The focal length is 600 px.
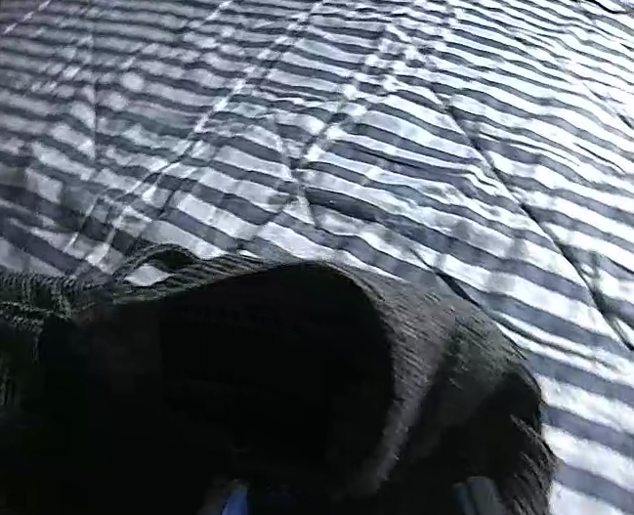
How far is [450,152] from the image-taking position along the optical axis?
1.018 feet

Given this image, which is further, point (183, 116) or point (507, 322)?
point (183, 116)

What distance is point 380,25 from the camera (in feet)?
1.357

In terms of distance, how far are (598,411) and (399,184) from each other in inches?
5.59

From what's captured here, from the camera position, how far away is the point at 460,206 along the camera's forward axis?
28.3 centimetres

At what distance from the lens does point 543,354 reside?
0.226 metres

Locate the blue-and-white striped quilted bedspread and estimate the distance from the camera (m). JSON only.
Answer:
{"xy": [396, 129], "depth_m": 0.324}

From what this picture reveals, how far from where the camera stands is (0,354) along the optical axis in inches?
7.02

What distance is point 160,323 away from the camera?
0.501 ft

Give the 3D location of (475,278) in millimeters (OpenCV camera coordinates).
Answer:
(67, 8, 253)

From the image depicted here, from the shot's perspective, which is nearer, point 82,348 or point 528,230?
point 82,348

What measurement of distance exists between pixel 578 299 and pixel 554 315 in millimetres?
15

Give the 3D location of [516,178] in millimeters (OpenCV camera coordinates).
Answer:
(100, -42, 297)

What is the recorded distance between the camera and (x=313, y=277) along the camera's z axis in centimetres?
13.4

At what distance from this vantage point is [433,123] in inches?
12.94

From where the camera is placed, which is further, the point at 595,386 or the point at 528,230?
the point at 528,230

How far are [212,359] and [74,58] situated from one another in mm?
340

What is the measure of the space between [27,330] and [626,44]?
1.519 feet
